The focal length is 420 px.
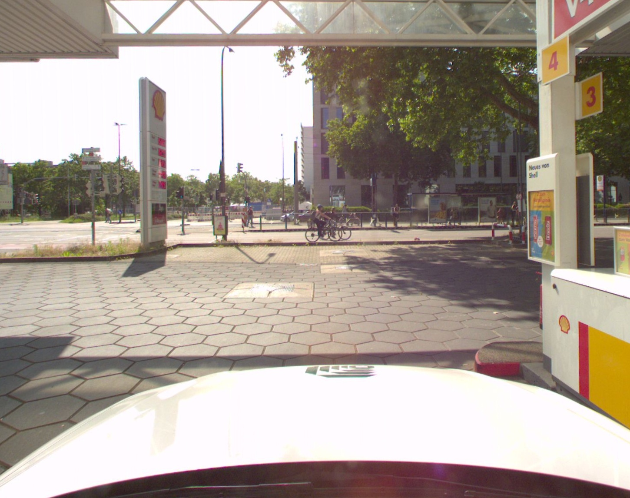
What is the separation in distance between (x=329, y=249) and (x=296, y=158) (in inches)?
793

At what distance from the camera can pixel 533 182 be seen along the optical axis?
3.48m

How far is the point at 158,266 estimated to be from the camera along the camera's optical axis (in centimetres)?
1128

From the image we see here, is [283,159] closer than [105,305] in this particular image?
No

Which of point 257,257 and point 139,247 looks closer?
point 257,257

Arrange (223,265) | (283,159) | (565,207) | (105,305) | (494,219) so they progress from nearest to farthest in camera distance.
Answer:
(565,207) < (105,305) < (223,265) < (494,219) < (283,159)

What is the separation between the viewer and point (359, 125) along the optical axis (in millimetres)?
48079

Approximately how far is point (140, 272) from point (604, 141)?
56.3 metres

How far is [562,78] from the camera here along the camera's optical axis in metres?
3.29

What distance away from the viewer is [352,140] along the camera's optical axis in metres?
47.8

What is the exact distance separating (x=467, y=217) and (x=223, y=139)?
28.9m

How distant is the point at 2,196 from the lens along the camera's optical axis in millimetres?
64069

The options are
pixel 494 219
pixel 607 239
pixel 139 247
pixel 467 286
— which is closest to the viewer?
pixel 607 239

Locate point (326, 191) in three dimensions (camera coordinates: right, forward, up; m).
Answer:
(1.90, 66.10, 9.06)

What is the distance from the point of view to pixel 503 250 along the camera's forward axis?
13.6 meters

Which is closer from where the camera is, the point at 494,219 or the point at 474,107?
the point at 474,107

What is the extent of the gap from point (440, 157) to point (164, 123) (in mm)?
46339

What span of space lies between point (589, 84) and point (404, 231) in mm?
24829

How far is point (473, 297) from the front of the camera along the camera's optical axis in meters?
7.28

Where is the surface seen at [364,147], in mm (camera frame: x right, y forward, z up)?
(6382, 52590, 12919)

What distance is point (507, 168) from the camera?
6464 cm

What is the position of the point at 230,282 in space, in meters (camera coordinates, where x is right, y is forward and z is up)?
(-1.75, 9.05, -0.66)

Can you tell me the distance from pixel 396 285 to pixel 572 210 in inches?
203
